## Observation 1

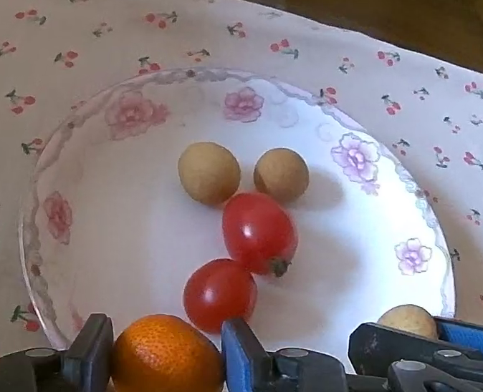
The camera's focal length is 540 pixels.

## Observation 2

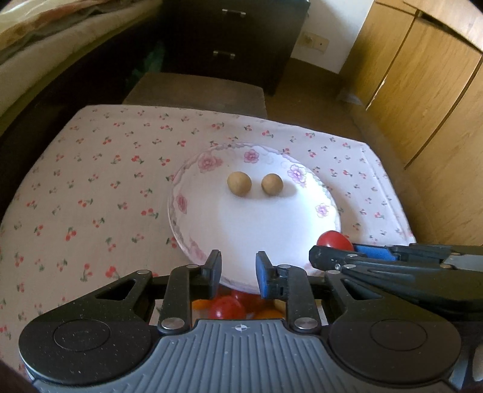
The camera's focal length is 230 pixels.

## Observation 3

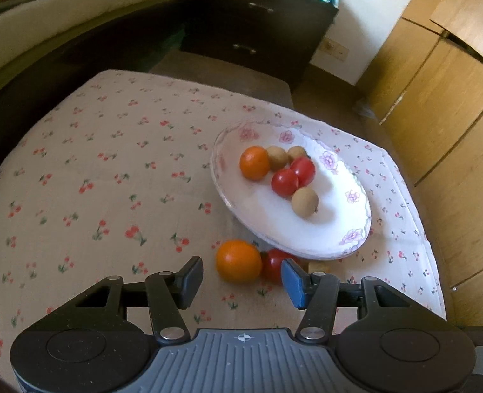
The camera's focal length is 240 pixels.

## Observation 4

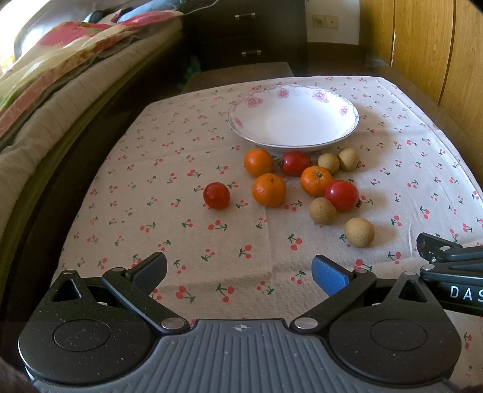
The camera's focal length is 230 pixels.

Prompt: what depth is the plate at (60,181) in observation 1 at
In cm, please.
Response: 20.2

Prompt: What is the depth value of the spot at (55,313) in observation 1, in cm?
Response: 16.6

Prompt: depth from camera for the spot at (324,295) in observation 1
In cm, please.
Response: 23.6

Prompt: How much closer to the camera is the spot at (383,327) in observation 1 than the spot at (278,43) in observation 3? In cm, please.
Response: 64.1

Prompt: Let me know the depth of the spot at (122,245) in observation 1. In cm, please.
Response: 21.6

